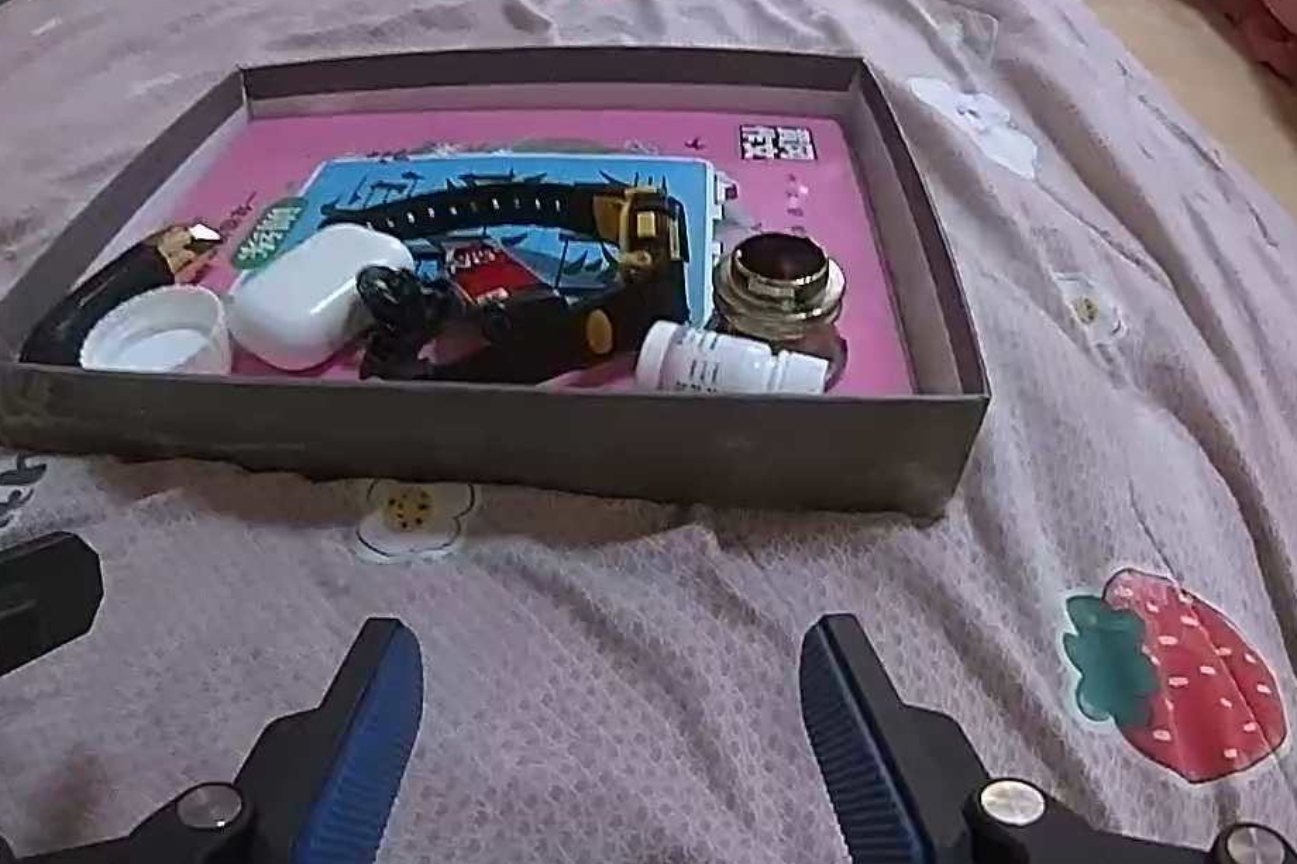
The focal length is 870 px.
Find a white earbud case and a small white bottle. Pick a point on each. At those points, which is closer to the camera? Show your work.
White earbud case: pixel (300, 298), depth ~ 24.5 cm
Small white bottle: pixel (730, 360), depth ~ 21.0 cm
Comparison: 21.0 < 24.5
Answer: small white bottle
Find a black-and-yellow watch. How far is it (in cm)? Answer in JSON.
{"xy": [626, 217], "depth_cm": 23.6}
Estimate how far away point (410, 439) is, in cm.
21.3
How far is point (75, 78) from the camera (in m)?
0.451
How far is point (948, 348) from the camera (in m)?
0.226
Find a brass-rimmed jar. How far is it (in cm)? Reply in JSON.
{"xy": [778, 279], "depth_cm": 22.2}
